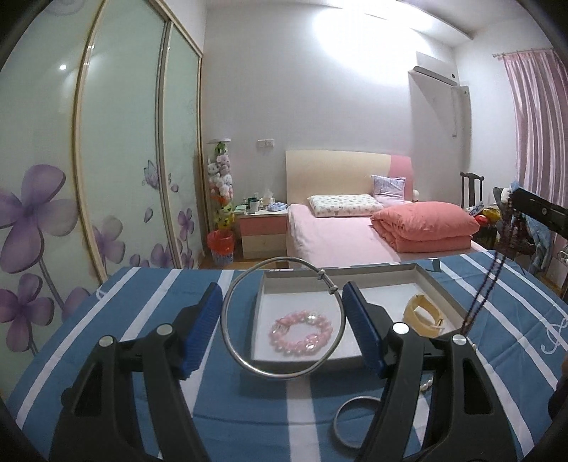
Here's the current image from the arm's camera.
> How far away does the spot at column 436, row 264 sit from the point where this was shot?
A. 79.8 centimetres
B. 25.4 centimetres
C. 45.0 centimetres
C
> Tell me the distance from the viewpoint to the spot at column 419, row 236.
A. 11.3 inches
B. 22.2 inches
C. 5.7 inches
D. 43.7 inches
D
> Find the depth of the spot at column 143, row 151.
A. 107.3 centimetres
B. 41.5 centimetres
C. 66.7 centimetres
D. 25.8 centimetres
A
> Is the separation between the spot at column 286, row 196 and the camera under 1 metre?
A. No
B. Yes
A
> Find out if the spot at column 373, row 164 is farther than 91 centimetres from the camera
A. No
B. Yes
B
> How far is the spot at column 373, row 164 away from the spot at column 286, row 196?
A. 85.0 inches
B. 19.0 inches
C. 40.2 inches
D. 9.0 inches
C
